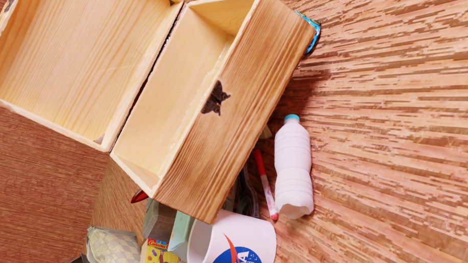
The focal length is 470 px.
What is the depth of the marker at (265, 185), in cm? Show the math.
Opposite edges: (256, 149), (275, 221)
Physical span across the line of sight ≈ 10.7 cm
Apparent span = sqrt((275 - 256)^2 + (221 - 149)^2) = 74 px
Depth = focal length * physical span / apparent span = 470 * 10.7 / 74 = 68.0 cm
